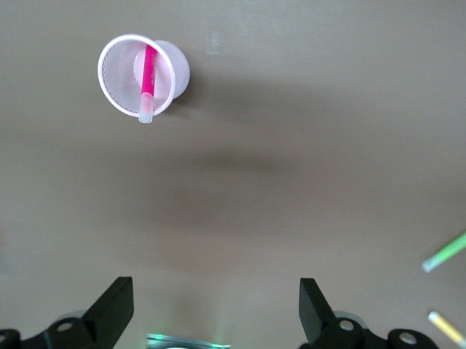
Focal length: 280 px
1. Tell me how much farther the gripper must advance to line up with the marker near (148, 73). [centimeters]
Approx. 20 centimeters.
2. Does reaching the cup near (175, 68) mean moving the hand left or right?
Left.
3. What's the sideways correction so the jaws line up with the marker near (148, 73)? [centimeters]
Left 10 centimeters.
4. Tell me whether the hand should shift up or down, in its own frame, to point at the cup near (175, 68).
Up.
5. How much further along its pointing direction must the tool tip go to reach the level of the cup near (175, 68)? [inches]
Approx. 8 inches.
